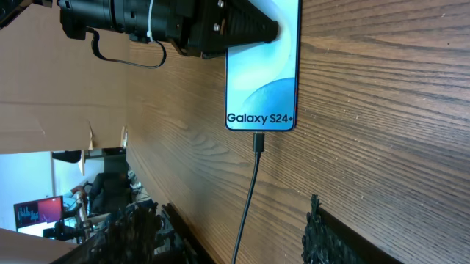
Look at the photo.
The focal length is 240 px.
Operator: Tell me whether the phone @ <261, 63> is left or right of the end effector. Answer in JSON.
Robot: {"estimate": "right"}
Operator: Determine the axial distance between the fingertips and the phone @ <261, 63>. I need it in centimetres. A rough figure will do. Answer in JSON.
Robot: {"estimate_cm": 19}
